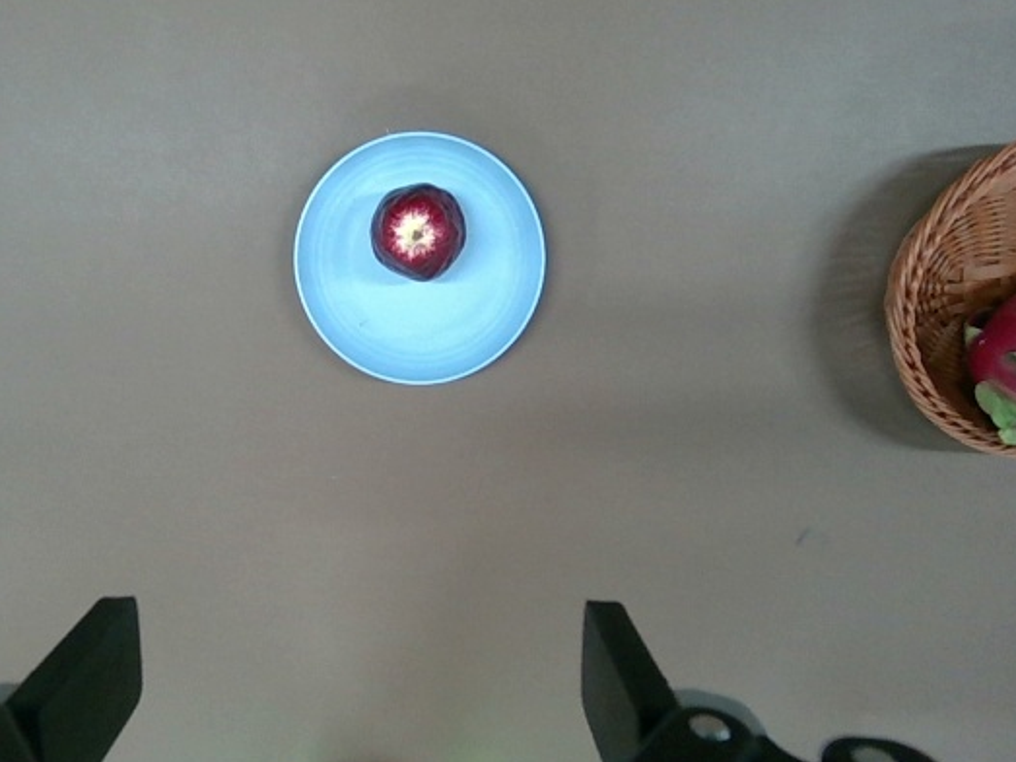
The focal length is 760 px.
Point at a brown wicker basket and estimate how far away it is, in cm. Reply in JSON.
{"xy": [937, 275], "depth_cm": 59.1}
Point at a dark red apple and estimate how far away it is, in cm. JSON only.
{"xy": [420, 234], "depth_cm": 53.4}
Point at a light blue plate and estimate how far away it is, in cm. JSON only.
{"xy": [366, 315], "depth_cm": 62.8}
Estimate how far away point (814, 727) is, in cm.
69.9
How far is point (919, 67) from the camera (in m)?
0.58
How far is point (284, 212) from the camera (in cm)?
62.1
